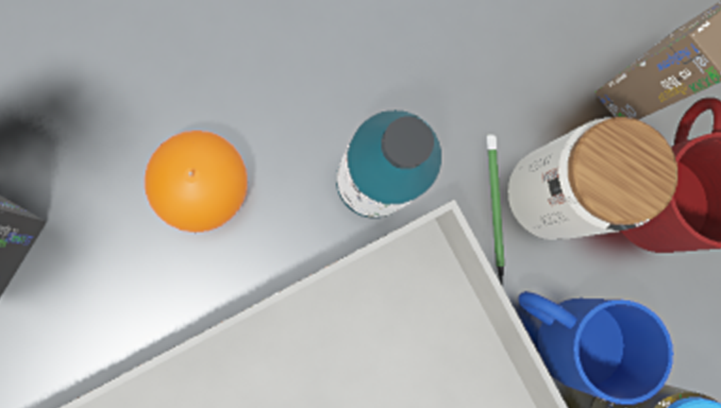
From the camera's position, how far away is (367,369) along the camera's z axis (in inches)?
26.10

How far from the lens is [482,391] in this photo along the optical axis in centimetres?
67.0

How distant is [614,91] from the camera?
675mm

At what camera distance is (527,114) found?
2.289ft

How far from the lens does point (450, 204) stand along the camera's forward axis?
1.995ft

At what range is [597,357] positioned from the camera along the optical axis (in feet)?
2.23
